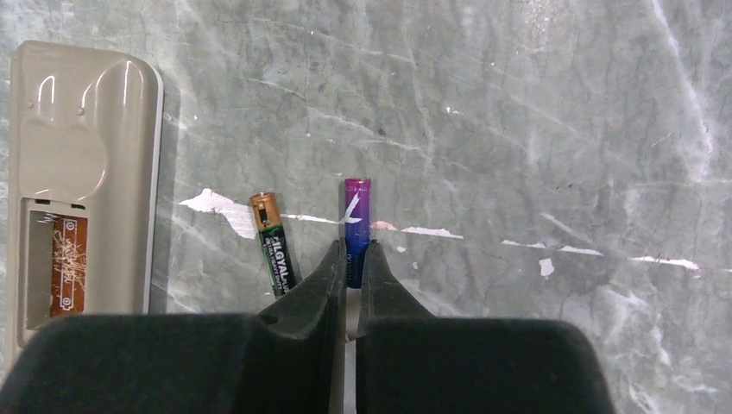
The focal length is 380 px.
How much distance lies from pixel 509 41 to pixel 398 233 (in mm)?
86

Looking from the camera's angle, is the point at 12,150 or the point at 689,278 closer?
the point at 12,150

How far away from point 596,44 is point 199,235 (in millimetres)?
175

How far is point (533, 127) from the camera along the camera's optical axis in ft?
0.48

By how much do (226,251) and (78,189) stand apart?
55 millimetres

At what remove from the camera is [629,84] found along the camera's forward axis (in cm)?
14.5

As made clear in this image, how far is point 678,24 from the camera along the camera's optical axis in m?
0.14

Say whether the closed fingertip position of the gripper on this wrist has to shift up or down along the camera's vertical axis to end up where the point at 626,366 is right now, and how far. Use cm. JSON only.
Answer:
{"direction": "down", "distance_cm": 5.1}

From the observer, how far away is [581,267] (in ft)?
0.51

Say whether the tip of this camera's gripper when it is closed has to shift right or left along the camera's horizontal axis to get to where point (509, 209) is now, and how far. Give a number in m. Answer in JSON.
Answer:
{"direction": "right", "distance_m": 0.061}

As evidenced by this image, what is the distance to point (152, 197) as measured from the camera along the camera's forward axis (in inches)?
5.76

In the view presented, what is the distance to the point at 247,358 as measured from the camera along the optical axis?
0.03 metres

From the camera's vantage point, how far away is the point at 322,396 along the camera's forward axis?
0.06 meters

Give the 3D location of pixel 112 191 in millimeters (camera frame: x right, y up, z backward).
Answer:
(-93, 5, -132)

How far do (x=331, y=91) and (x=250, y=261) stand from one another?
7.7cm

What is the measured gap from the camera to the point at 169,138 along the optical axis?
0.490 feet

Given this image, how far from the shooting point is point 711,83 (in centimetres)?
14.5

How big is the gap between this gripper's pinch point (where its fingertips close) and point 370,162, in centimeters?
3.6

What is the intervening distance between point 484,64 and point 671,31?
0.07m

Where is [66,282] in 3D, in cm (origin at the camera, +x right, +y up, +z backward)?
(-12.0, -3.0, -14.5)

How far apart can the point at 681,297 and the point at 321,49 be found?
179 millimetres

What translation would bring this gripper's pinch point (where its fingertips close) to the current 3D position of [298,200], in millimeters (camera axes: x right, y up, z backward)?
(-24, 21, -2)

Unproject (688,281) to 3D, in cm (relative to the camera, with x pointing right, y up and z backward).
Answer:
(13.2, -3.2, -15.5)
